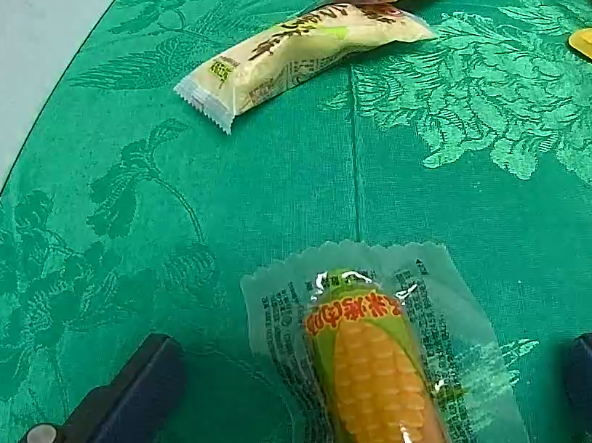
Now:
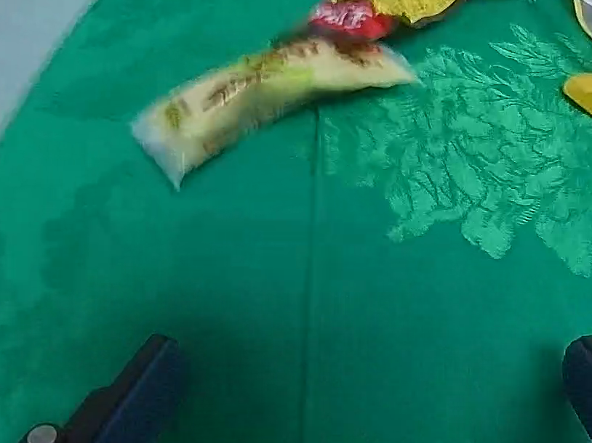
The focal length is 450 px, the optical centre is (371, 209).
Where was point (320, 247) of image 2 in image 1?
[363, 176]
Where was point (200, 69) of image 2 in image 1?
[233, 40]
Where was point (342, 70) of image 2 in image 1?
[370, 28]
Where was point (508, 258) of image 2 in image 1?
[534, 179]
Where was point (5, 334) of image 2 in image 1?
[53, 283]
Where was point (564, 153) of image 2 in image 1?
[575, 94]
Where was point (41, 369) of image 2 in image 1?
[92, 310]
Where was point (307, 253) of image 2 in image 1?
[352, 182]
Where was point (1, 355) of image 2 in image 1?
[49, 303]
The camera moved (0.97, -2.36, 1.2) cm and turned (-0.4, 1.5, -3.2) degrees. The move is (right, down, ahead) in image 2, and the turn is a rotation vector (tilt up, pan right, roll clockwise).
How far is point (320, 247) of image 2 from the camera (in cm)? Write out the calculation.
Match in image 1: (363, 176)
Lens distortion: small
Without the rotation = (363, 176) rotated by (0.4, -1.5, 3.2) degrees = (353, 172)
Disparity in y = 172 - 247 = -75 px
Pixels from centre = 172 - 209 = -37 px
Depth = (focal length · move down - pixels from centre · move ahead) / disparity = (450 · (-2.36) - (-37) · 1.2) / (-75) = (-1062 - (-44.4)) / (-75) = -1017.6 / (-75) = 13.6 cm
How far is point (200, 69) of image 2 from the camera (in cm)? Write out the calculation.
Match in image 1: (233, 40)
Lens distortion: too large to triangulate
Depth ≈ 18.1 cm
